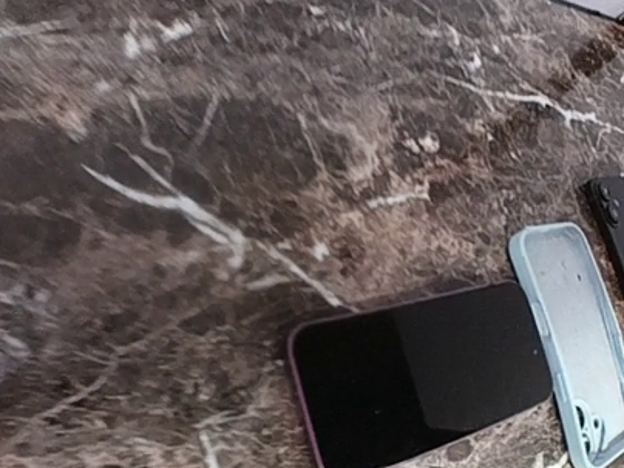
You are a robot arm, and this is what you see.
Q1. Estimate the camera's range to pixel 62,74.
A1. 229 millimetres

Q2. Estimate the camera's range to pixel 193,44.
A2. 268 millimetres

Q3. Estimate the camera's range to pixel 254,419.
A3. 205 millimetres

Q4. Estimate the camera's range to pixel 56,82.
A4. 226 millimetres

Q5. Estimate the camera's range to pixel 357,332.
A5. 231 millimetres

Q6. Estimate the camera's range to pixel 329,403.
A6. 213 millimetres

